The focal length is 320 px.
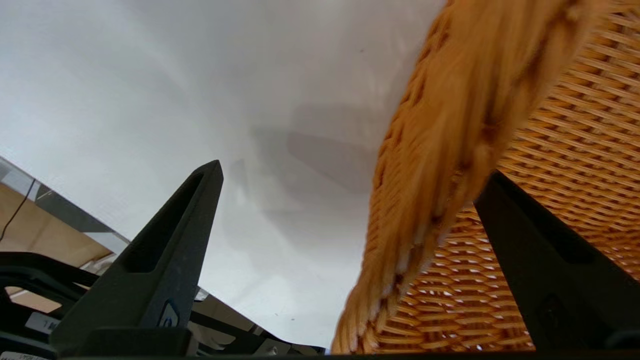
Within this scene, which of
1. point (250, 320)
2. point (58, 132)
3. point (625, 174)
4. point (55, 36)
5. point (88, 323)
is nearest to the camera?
point (88, 323)

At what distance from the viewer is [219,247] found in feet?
0.65

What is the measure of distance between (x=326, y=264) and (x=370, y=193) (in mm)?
70

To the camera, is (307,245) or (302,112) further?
(307,245)

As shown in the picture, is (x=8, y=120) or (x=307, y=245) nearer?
(x=8, y=120)

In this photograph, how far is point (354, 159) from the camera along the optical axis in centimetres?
17.2

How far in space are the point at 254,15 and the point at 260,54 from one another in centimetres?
1.4

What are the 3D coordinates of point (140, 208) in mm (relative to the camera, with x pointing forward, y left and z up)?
(171, 98, -13)

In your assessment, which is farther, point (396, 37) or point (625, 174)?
point (625, 174)

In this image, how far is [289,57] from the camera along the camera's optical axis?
5.26 inches

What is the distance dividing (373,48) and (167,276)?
0.12m

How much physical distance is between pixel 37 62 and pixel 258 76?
82mm

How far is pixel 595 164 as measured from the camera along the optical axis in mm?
186

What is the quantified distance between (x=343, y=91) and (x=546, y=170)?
13.1 cm

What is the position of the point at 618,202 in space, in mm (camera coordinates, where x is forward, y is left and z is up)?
(205, -188, -12)

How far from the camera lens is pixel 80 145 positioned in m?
0.14

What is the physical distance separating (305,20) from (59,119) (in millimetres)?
111

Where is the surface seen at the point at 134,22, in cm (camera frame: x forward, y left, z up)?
(11.7, 7.0, 6.0)

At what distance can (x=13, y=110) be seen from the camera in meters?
0.13

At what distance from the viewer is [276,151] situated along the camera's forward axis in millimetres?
162

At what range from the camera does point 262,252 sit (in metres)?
0.21

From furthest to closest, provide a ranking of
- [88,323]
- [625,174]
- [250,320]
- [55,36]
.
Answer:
1. [250,320]
2. [625,174]
3. [55,36]
4. [88,323]

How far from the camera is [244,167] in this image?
6.50 inches
